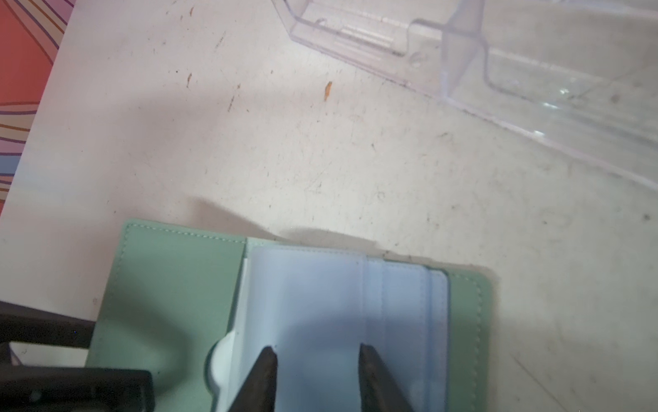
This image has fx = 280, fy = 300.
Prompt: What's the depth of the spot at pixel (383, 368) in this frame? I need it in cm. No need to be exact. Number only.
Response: 8

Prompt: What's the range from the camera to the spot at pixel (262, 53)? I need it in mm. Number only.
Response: 168

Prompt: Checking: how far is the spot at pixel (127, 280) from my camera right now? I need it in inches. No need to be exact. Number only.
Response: 5

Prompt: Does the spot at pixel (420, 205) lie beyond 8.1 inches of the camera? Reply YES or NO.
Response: NO.

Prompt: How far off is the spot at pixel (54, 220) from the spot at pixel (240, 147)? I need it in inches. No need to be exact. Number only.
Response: 9

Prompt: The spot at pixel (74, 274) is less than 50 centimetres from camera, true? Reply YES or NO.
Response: YES.

